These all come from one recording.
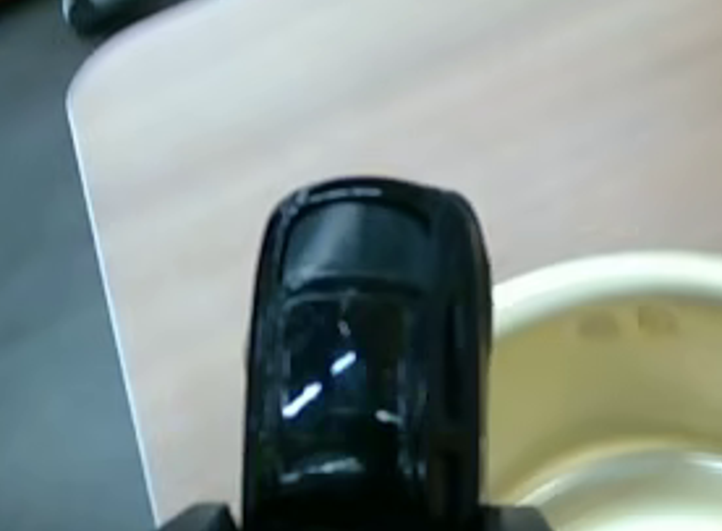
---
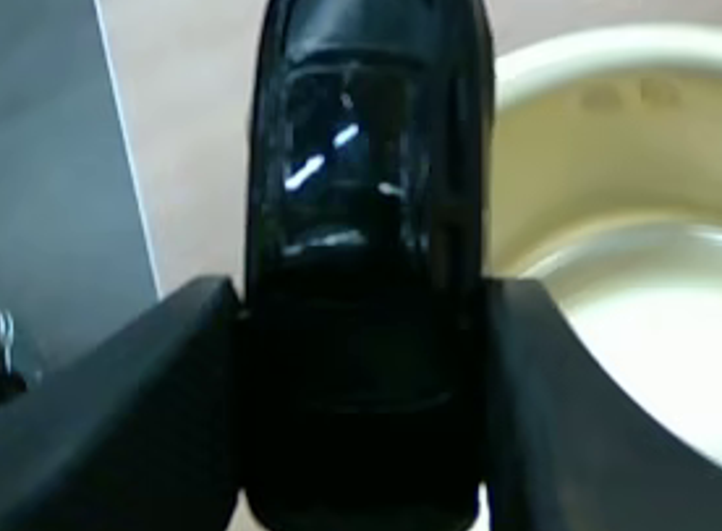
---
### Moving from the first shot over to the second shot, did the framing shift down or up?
down

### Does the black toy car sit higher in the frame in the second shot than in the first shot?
yes

